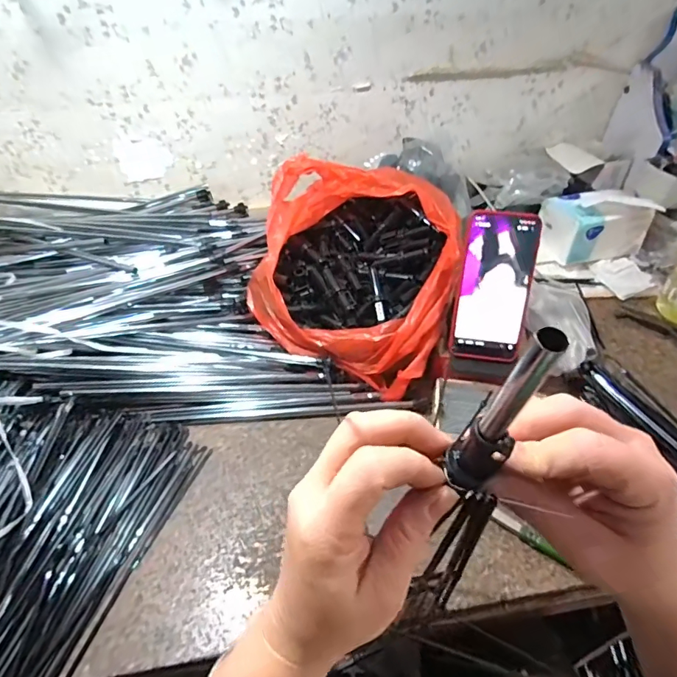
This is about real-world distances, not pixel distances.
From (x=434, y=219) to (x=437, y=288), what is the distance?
10.1cm

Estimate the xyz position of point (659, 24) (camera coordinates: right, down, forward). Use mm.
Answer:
(526, -514, 748)

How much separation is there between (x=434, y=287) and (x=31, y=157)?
25.13 inches

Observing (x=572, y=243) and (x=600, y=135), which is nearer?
(x=572, y=243)

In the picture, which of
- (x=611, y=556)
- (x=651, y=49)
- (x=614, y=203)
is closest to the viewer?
(x=611, y=556)

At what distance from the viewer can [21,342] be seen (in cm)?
51.6

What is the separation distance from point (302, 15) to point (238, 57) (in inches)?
4.17

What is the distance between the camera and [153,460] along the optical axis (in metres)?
0.486

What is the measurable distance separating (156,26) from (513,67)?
54.6 centimetres

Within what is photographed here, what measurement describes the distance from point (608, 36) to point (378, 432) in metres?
0.841

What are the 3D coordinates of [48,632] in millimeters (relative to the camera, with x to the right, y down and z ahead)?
(-240, 242, 372)

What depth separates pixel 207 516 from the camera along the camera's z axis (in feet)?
1.487

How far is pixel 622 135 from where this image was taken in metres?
0.818

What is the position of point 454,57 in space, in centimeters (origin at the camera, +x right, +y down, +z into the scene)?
(18.3, -44.2, 71.5)

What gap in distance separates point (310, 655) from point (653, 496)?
0.521ft

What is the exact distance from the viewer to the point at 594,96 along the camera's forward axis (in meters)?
0.795

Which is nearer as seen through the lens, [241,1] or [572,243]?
[241,1]

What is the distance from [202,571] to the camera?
0.415 meters

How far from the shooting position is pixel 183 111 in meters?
0.684

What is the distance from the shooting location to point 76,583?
0.398 m

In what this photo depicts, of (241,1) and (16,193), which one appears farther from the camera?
(16,193)

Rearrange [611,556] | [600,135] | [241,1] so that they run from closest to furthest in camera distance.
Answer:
[611,556] → [241,1] → [600,135]

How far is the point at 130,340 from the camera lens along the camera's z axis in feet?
1.872
